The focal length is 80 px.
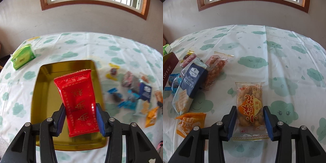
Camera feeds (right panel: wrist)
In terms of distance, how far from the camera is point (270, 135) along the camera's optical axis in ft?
0.21

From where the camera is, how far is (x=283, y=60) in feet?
0.63

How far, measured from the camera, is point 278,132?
6.2 cm

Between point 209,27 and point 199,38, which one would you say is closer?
point 199,38

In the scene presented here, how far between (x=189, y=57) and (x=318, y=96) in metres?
0.34

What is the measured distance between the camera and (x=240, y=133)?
9.2cm

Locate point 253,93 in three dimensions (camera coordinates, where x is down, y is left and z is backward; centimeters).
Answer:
(1.8, -1.4, -11.7)

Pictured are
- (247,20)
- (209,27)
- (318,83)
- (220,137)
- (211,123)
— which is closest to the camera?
(220,137)

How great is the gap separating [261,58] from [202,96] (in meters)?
0.16

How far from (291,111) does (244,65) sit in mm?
140

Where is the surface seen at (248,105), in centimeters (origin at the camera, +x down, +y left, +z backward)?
(3.4, -0.5, -10.7)

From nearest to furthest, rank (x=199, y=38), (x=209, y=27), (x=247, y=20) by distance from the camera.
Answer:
(x=199, y=38)
(x=247, y=20)
(x=209, y=27)

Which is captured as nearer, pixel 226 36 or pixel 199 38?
pixel 226 36

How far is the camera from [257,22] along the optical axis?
33.23 inches

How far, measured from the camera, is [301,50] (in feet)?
0.75

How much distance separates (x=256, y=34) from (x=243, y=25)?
0.18 meters

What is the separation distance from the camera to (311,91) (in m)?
0.13

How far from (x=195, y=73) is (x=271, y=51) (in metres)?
0.20

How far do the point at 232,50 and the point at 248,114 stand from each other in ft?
0.63

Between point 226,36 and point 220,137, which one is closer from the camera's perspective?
point 220,137

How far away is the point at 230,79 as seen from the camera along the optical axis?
16.3cm

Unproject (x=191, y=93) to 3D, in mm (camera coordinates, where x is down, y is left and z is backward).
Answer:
(20, 95, -120)

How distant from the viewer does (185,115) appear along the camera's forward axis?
9.0 centimetres
